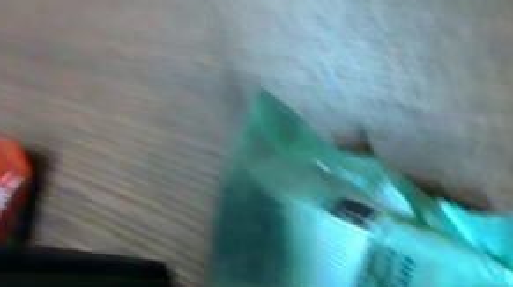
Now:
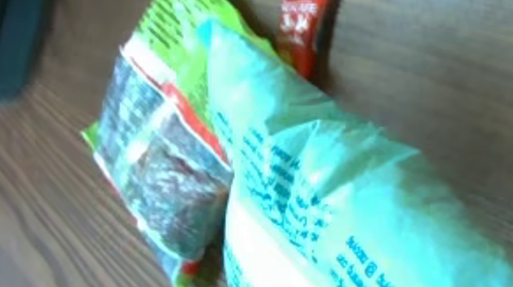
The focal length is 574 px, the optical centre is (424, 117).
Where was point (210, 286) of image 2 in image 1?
out of view
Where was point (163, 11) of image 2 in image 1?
out of view
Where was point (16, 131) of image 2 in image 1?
out of view
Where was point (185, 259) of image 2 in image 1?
out of view
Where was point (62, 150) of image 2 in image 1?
out of view
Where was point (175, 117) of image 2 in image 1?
out of view
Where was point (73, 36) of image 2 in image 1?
out of view
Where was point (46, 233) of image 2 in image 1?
out of view
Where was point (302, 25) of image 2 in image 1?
out of view
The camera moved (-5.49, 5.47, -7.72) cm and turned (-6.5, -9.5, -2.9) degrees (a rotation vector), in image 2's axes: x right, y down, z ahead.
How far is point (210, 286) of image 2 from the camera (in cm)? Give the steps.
Same point in image 1: out of view, so can't triangulate
Depth by eye ≈ 33.3 cm
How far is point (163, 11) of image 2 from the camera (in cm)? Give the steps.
Same point in image 1: out of view, so can't triangulate
Depth by eye ≈ 34.8 cm
